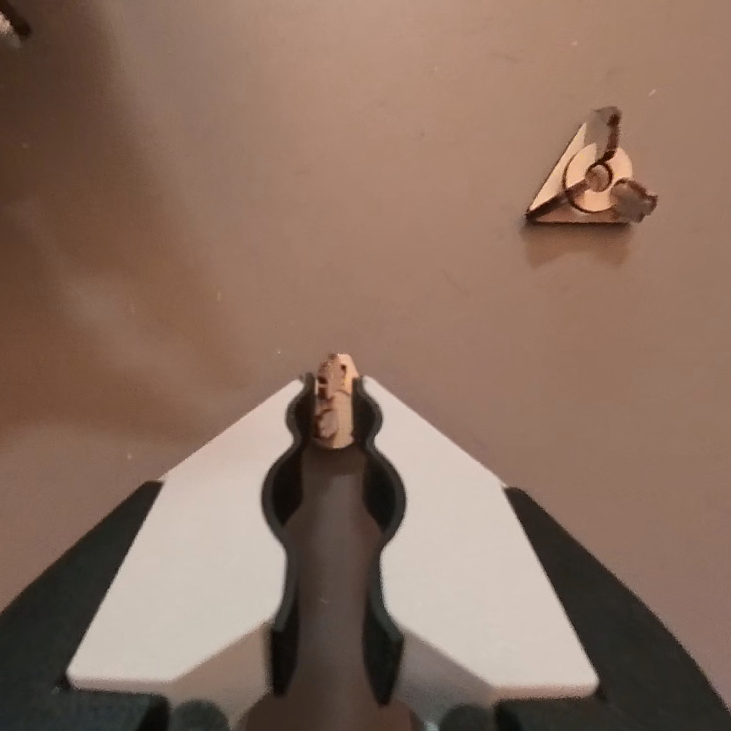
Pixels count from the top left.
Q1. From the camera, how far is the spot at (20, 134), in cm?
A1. 15.7 centimeters

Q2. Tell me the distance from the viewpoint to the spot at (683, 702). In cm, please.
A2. 6.0 centimeters

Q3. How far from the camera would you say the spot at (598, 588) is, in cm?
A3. 7.4 centimeters

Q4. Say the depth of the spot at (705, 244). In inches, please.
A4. 6.6 inches

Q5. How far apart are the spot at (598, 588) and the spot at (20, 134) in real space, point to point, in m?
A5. 0.184 meters

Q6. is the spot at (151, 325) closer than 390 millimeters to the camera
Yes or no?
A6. yes

